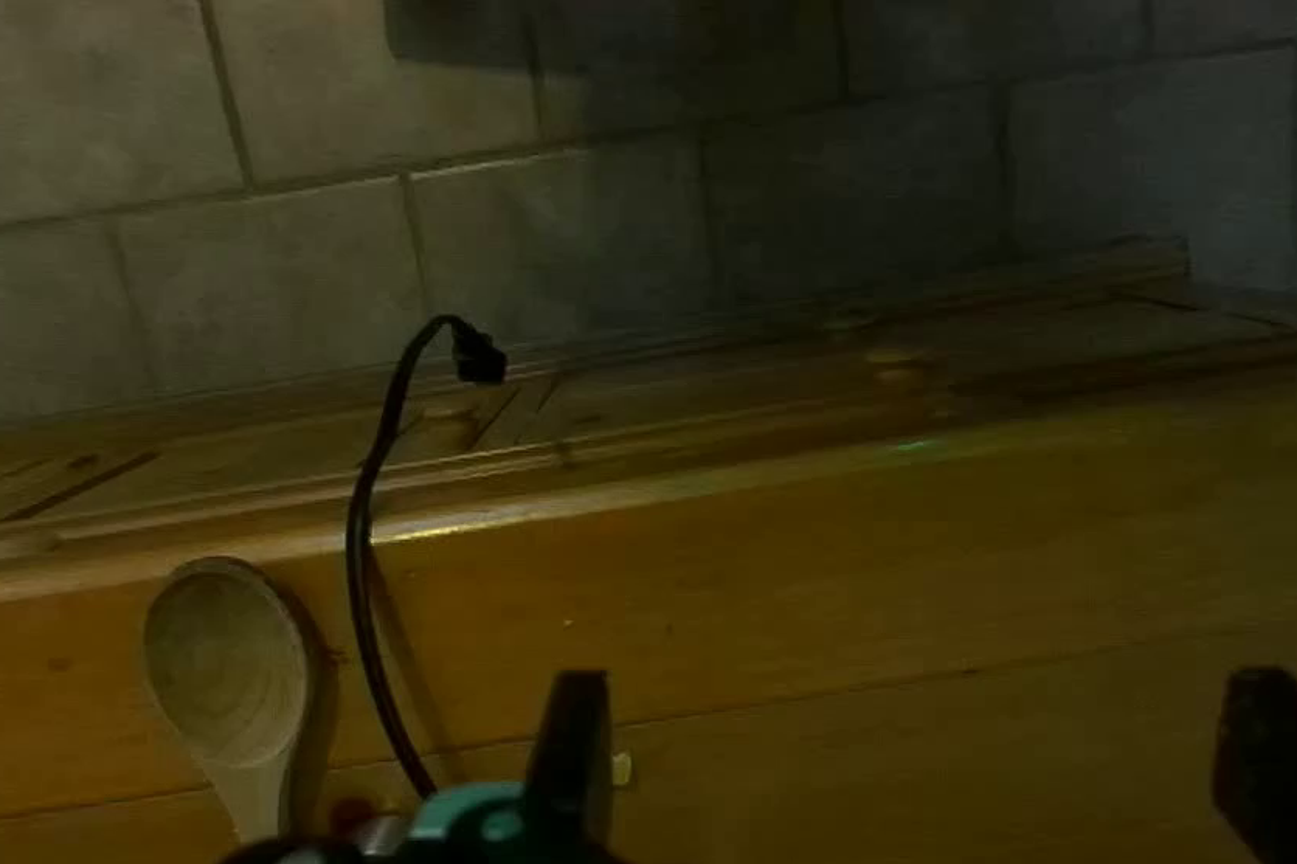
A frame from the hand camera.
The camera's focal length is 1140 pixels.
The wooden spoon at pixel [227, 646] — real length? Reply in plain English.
Around 77 mm, longest side.
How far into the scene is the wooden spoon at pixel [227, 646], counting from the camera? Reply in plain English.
Roughly 389 mm.
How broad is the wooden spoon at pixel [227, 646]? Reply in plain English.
Roughly 53 mm.
